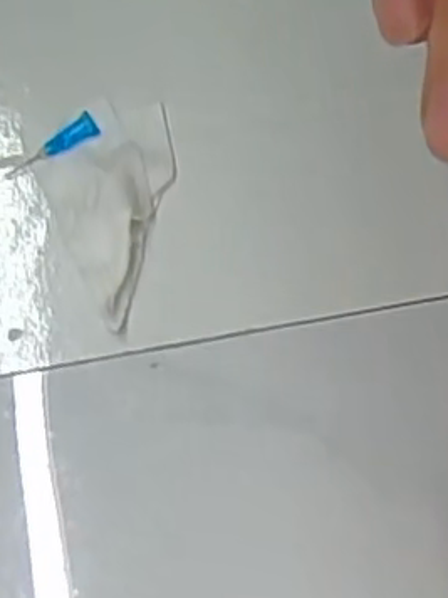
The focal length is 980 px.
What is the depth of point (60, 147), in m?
0.29
